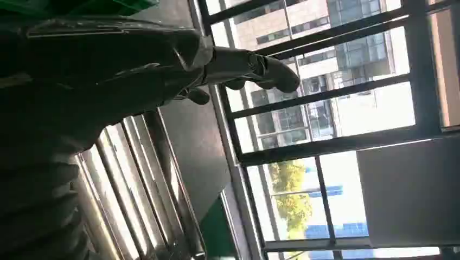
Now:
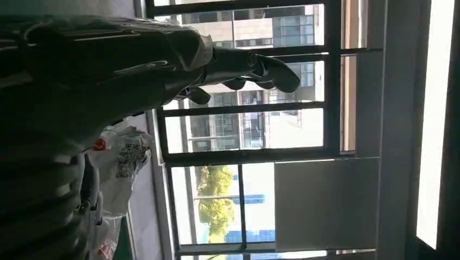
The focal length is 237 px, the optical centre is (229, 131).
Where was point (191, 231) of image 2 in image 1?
[272, 227]
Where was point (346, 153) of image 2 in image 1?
[449, 130]
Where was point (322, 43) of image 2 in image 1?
[398, 6]
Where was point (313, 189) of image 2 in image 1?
[408, 175]
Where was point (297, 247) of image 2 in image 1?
[397, 241]
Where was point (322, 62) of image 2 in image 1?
[401, 28]
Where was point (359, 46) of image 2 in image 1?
out of view
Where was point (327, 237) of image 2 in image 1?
[436, 229]
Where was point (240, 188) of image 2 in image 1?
[320, 180]
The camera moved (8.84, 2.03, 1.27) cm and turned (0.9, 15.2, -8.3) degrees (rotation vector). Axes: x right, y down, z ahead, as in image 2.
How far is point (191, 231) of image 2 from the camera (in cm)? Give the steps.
Match in image 1: (272, 227)
Lens distortion: small
Without the rotation = (272, 227) rotated by (-0.9, -15.2, 8.3) degrees = (194, 232)
Shift in x = 194 − 191 = 3 px, too small to triangulate
Estimated depth ≈ 385.6 cm
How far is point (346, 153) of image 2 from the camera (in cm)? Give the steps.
Match in image 1: (449, 130)
Lens distortion: small
Without the rotation = (449, 130) rotated by (-0.9, -15.2, 8.3) degrees = (352, 156)
Shift in x = 352 − 346 = 6 px, too small to triangulate
Estimated depth ≈ 300.9 cm
